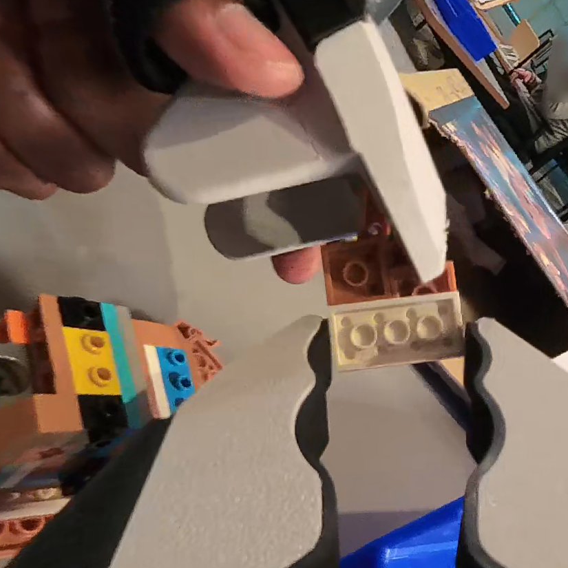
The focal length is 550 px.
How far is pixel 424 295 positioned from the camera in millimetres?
128

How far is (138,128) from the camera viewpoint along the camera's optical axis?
16.2cm

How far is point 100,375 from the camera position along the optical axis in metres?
0.130

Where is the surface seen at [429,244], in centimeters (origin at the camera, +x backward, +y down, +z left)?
(-12.6, -0.8, -3.4)

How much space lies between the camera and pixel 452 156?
1.787ft

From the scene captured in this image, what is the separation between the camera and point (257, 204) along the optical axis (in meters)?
0.176

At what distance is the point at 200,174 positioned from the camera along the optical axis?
0.134 metres

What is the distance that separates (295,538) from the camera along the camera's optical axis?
0.070 metres

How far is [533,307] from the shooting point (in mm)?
518

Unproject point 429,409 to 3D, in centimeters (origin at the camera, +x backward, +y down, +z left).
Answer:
(-32.3, 7.9, -9.0)

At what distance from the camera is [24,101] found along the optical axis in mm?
159
